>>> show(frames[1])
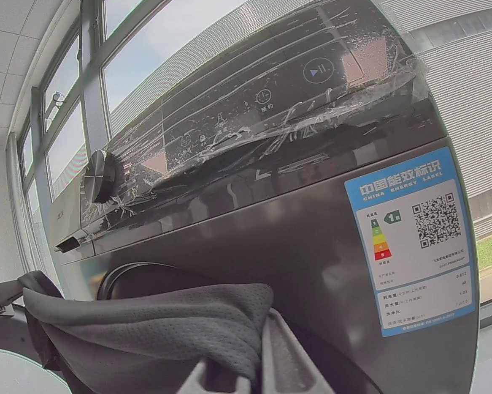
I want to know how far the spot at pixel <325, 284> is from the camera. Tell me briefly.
13.2 centimetres from the camera.
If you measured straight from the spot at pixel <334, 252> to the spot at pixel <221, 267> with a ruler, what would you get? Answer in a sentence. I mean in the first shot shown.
I get 8.5 centimetres.
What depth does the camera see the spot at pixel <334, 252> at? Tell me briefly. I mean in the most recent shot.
About 12.7 centimetres.
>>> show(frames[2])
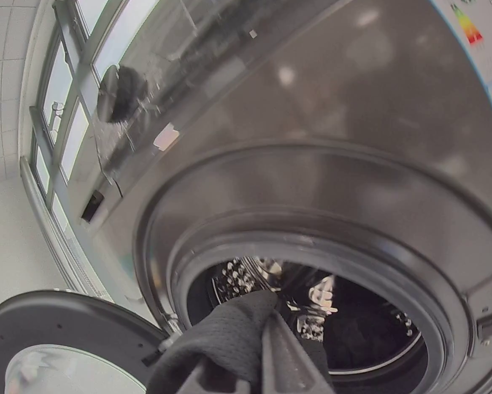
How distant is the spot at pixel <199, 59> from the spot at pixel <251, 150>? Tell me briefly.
~7.1 centimetres
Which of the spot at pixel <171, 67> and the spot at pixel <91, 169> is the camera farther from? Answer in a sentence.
The farther one is the spot at pixel <91, 169>.
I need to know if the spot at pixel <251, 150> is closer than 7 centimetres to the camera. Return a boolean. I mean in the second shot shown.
false
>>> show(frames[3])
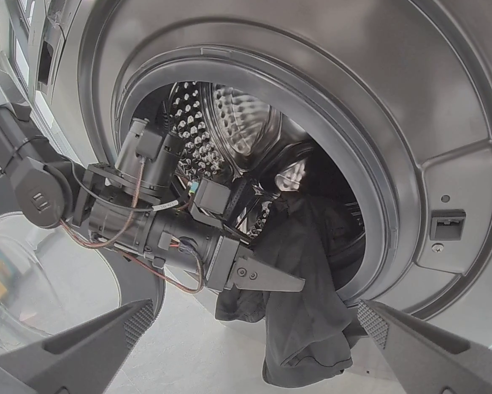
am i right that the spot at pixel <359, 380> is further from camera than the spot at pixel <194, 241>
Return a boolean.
true
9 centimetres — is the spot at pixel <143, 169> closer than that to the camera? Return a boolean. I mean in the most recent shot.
false
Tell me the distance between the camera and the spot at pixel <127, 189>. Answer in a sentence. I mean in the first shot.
That's 19.4 centimetres.
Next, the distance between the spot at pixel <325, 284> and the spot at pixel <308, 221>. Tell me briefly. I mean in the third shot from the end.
Approximately 4.3 centimetres.
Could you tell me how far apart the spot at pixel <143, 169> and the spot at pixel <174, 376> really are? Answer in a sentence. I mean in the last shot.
It's about 59.2 centimetres.
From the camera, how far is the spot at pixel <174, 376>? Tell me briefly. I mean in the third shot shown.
About 47.3 centimetres.
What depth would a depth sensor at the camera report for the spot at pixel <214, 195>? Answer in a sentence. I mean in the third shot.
I'd estimate 21.1 centimetres.
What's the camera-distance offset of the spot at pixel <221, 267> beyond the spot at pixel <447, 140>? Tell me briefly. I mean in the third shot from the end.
By about 7.4 centimetres.
